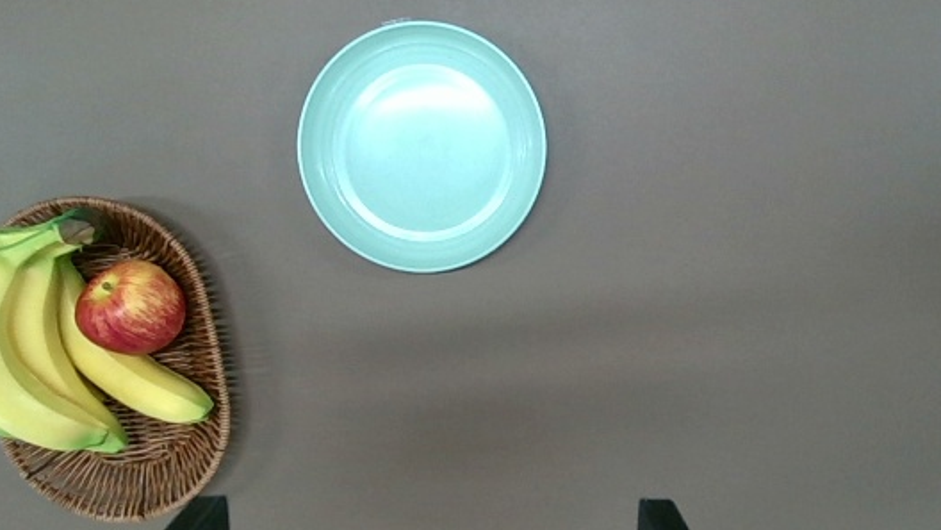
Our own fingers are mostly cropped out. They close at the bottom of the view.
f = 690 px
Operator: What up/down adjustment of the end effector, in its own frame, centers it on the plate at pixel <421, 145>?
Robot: Shift 11.4 centimeters up.
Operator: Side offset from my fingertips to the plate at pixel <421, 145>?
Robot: Around 3.8 centimeters left.
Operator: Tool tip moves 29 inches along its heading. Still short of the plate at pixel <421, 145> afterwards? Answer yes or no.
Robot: No
